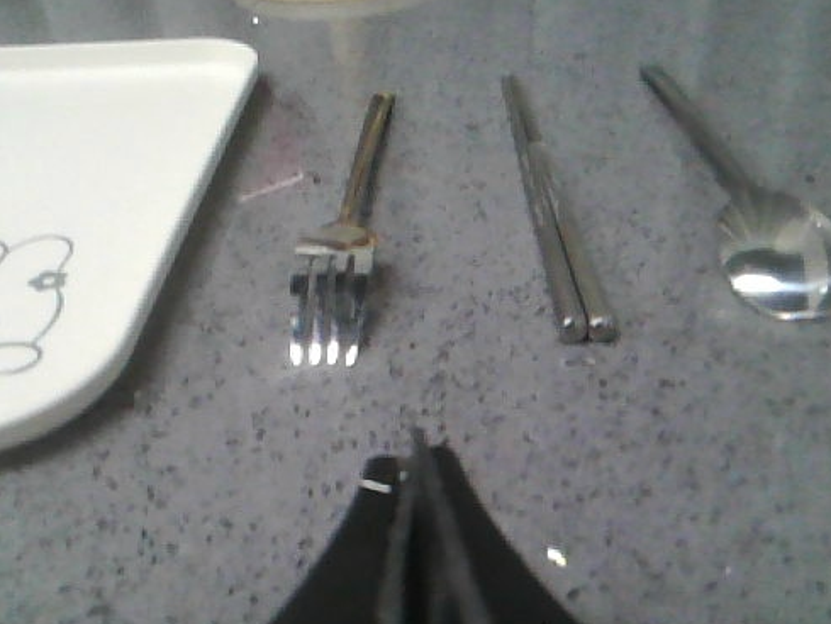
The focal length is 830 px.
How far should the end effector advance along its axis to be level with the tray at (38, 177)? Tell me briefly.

About 21.9 cm, forward only.

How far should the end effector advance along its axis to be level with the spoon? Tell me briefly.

About 13.7 cm, forward only.

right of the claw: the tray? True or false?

False.

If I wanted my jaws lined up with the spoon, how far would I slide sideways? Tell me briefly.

About 10.8 cm to the right.

